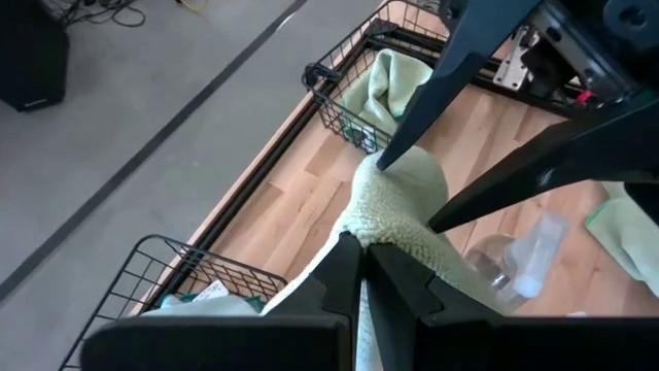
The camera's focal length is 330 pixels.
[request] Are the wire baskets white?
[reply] No, they are black.
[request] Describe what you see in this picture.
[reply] Black gripper fingers are at a pale cloth above a table with wire baskets, more cloths and a clear plastic bottle, with a grey floor beyond.
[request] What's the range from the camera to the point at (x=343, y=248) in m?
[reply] 0.090 metres
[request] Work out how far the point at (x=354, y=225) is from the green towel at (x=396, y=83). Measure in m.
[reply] 0.538 metres
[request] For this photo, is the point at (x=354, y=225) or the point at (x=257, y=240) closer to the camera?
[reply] the point at (x=354, y=225)
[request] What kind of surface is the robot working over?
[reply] A light wood-look tabletop
